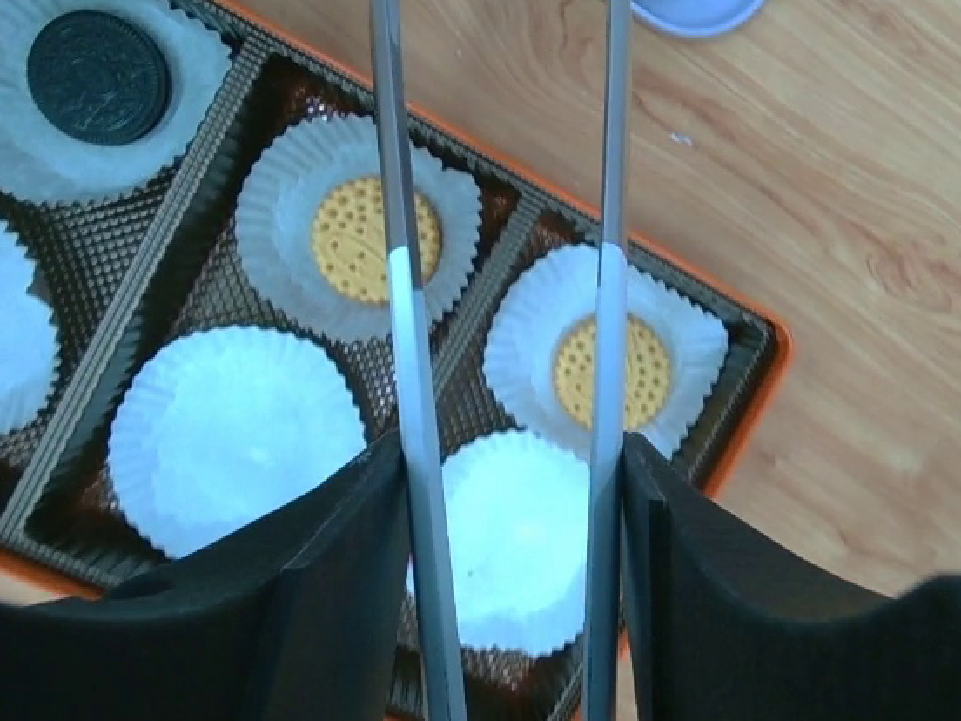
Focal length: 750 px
Operator: Suppose each object is pasted where the other one was. Is the dark cookie at [98, 63] now to the left or right of the golden cookie at [349, 241]? Answer in JSON.
Robot: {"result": "right"}
Operator: If each object's y is its pixel distance from the top edge of the image, which is nearer zero, the golden cookie at [349, 241] or the dark cookie at [98, 63]? Answer in JSON.
Robot: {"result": "the dark cookie"}
Operator: In top-left-origin pixel coordinates, would checking whether the y of the dark cookie at [98, 63] is below the y of the golden cookie at [349, 241] numerically return true? Answer in JSON.
Robot: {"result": "yes"}
Operator: Which direction, as seen by the camera, would carry the dark cookie at [98, 63] away from the golden cookie at [349, 241] rather than toward it: right or left? Answer in JSON.
Robot: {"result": "left"}
Operator: Is the wooden organiser at [138, 263] less or more of a hazard to an arm working on the right side of the view than to one on the left? Answer in JSON.
Robot: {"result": "less"}
